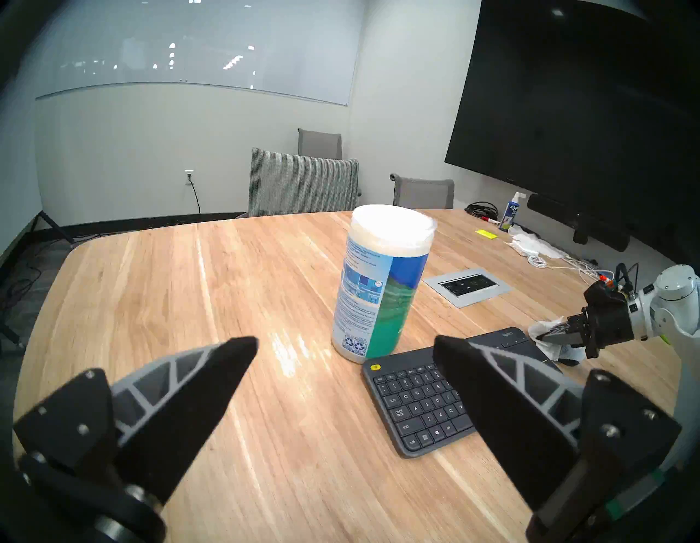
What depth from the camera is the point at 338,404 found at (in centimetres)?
32.7

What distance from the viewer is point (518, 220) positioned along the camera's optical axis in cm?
133.5

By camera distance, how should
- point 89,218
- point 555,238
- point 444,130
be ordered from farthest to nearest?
point 89,218 > point 444,130 > point 555,238

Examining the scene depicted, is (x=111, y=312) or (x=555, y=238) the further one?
(x=555, y=238)

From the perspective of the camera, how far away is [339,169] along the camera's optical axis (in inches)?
43.64

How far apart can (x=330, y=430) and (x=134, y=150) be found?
252.9 cm

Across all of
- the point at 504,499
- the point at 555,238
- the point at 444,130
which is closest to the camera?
the point at 504,499

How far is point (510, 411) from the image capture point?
6.7cm

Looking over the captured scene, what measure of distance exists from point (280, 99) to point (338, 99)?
576 millimetres

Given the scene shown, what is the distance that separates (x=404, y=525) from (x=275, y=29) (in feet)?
9.308

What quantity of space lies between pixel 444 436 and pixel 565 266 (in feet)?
3.283

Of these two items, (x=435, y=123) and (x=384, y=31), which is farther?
(x=384, y=31)

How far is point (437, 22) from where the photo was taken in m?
1.488

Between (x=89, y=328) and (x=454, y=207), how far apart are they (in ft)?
5.839

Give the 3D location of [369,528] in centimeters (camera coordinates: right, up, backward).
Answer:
(2.0, -24.4, -21.0)

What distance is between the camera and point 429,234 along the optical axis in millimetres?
294

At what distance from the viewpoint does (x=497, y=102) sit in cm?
119.1

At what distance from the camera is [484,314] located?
22.02 inches

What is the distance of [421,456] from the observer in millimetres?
282

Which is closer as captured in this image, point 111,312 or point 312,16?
point 111,312

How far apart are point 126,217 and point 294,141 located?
1.641 metres

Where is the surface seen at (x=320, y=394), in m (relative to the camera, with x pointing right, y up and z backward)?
(-0.035, -0.161, -0.336)

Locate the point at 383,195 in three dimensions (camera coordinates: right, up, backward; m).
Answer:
(0.305, 0.633, -2.237)
